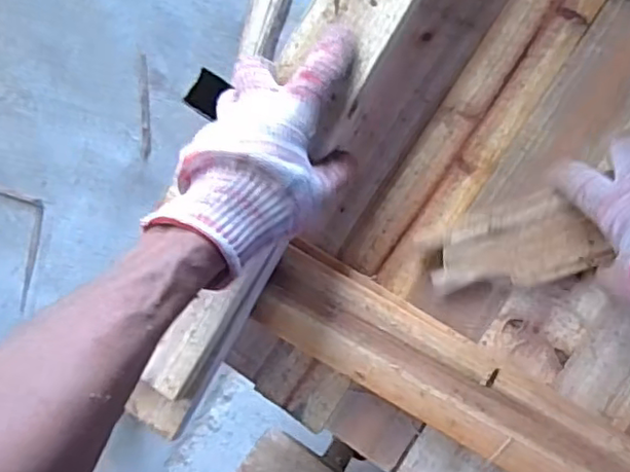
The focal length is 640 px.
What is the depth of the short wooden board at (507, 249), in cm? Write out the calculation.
Edges: (428, 277), (592, 222)
Physical size ≈ 12.4 cm
Apparent size = √((592 - 428)² + (277 - 222)²) = 173 px
Distance from the camera = focal length × physical size / apparent size = 640 × 12.4 / 173 = 45.9 cm
